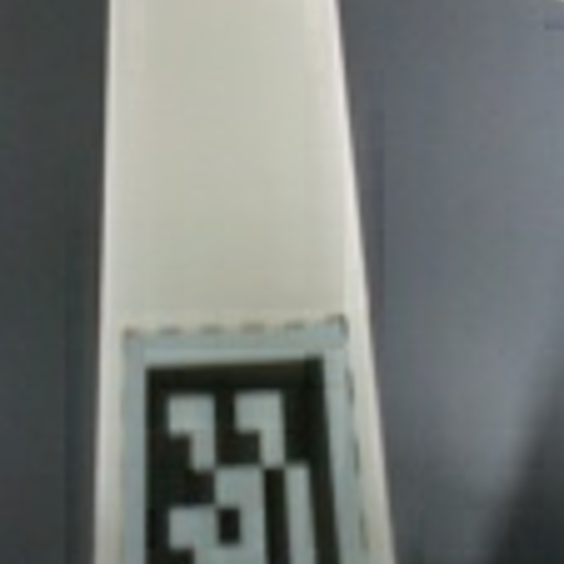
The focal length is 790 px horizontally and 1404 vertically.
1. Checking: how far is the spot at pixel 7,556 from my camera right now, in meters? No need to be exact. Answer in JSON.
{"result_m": 0.41}
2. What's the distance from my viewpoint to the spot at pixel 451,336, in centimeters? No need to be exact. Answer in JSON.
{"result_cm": 34}
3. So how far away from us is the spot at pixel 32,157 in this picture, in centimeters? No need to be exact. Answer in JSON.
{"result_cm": 29}
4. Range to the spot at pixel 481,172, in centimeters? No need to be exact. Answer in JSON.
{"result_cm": 30}
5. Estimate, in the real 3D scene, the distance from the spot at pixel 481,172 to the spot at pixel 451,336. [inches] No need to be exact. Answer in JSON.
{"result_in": 2}
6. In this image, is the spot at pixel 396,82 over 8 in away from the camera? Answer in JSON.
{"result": true}
